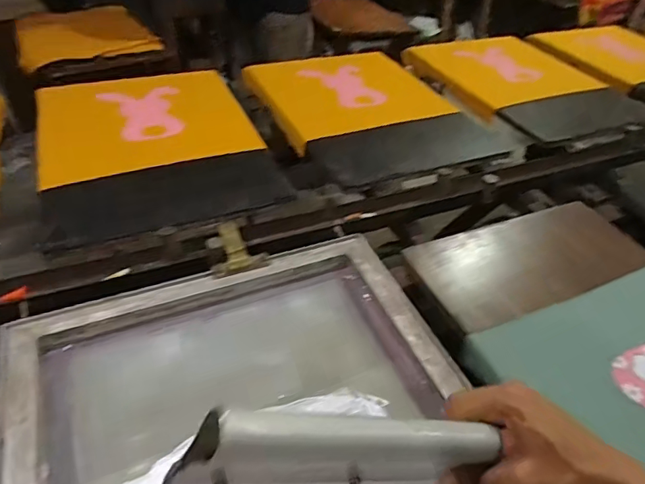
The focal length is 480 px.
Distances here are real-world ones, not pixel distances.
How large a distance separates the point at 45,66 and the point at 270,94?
951 mm

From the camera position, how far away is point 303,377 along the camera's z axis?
57.6 centimetres

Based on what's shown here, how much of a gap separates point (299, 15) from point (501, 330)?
2078mm

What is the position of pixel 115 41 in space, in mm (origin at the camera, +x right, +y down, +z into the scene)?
(-721, -701, 1723)

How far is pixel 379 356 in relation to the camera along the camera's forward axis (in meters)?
0.599

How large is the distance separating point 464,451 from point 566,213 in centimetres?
58.3

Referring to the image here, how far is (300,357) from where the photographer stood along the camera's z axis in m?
0.588

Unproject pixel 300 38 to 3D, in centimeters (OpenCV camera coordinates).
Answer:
(-10.2, -97.7, 232.6)

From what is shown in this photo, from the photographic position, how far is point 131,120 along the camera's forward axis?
3.379ft

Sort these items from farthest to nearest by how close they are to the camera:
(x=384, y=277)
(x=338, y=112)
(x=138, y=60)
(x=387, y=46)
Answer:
(x=387, y=46), (x=138, y=60), (x=338, y=112), (x=384, y=277)

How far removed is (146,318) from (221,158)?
0.321m

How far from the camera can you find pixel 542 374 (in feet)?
1.924

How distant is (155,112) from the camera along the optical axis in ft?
3.446

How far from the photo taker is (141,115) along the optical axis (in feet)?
3.424

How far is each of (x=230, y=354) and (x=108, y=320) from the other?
15.6cm

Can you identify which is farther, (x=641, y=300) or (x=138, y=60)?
(x=138, y=60)

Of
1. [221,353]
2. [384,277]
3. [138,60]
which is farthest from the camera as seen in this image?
[138,60]

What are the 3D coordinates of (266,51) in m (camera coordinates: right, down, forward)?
(-0.271, -0.929, 2.374)

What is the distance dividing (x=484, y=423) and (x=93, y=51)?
1804 millimetres

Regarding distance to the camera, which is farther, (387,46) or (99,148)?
(387,46)

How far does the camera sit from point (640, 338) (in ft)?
2.238

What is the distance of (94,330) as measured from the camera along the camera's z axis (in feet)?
1.946

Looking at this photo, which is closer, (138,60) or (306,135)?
(306,135)
